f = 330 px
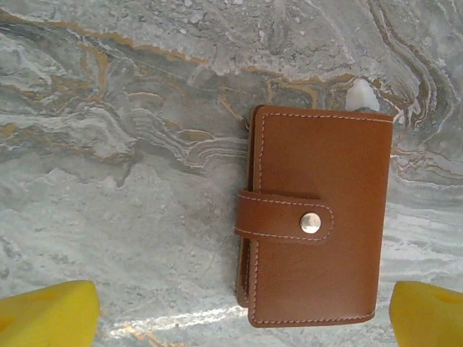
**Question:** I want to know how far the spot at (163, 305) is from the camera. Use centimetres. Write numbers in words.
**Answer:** Sixteen centimetres.

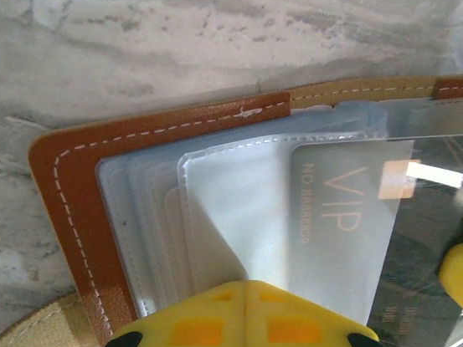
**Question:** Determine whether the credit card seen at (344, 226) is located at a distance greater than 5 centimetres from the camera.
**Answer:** Yes.

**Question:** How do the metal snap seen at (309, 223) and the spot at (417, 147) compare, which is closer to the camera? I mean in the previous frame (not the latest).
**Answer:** The metal snap seen at (309, 223).

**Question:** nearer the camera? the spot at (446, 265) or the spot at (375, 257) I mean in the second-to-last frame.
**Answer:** The spot at (375, 257).

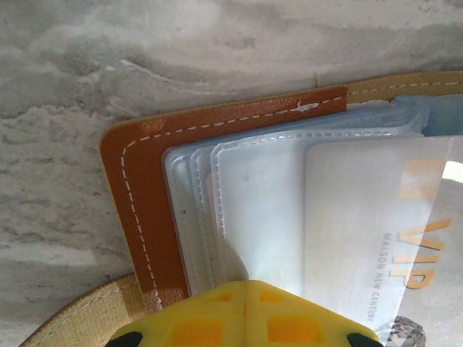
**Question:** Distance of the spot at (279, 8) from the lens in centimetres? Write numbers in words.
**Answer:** Seven centimetres.

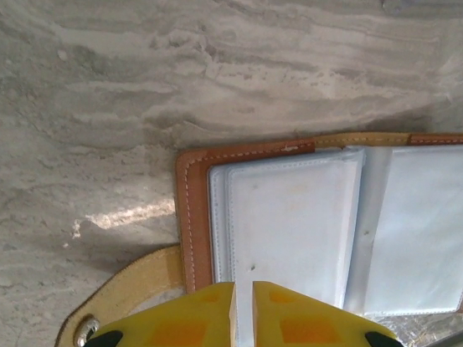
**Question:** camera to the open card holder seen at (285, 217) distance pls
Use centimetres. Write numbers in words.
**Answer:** Thirteen centimetres.

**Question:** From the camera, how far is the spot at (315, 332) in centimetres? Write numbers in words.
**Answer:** Seven centimetres.

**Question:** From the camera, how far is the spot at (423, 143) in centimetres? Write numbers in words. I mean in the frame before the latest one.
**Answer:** Seven centimetres.

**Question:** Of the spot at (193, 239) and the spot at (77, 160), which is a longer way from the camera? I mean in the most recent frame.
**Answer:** The spot at (193, 239).

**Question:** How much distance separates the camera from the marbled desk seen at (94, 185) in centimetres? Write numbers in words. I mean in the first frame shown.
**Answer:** Fifteen centimetres.

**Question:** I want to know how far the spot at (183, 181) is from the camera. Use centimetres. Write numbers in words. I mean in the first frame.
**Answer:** Sixteen centimetres.

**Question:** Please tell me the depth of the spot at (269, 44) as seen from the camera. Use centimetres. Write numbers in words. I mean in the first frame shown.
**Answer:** Seventeen centimetres.

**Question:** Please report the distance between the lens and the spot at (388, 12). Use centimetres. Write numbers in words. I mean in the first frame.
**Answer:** Eighteen centimetres.

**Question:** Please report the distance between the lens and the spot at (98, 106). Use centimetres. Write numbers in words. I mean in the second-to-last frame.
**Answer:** Six centimetres.

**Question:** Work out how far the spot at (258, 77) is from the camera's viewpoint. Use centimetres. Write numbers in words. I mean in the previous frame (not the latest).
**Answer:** Seven centimetres.

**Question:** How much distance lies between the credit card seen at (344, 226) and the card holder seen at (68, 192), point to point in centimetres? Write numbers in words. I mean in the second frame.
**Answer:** Seven centimetres.

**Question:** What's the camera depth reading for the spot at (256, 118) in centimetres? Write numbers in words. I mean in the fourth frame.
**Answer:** Thirteen centimetres.

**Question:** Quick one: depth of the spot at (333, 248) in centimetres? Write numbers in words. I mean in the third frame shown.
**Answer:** Nine centimetres.

